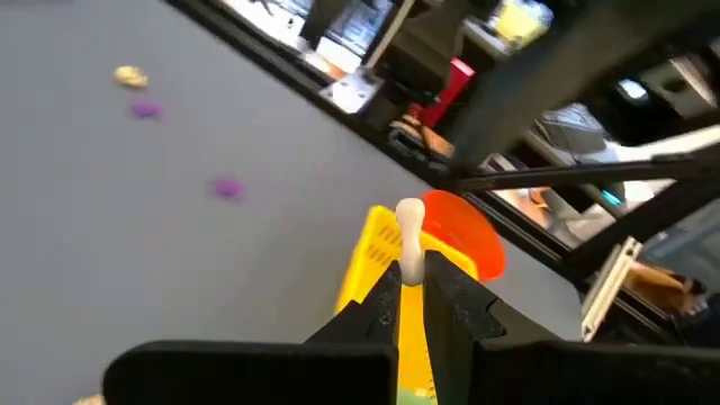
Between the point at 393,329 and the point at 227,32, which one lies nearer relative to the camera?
the point at 393,329

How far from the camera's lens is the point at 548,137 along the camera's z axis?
77.1 cm

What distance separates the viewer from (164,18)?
45.2cm

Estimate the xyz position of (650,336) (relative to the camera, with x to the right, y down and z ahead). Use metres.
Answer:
(0.437, 0.198, 0.547)

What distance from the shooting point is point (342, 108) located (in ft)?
1.629

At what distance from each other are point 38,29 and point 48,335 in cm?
30.0

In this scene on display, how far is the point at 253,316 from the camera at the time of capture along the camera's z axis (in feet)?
0.852

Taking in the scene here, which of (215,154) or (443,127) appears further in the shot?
(443,127)

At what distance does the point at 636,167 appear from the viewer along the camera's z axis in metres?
0.435

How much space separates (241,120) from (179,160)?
99 millimetres

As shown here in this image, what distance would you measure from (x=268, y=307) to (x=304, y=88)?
12.84 inches

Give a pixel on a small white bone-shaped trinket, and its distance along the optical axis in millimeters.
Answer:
(411,235), 106 millimeters

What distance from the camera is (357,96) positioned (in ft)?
1.773

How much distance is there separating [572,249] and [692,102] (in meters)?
0.500

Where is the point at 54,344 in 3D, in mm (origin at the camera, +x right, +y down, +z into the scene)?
(-164, 74, 192)

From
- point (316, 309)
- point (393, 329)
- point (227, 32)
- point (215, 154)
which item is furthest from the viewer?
point (227, 32)

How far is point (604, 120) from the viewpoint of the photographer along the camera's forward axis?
0.139m

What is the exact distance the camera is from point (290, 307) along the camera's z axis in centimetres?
27.9
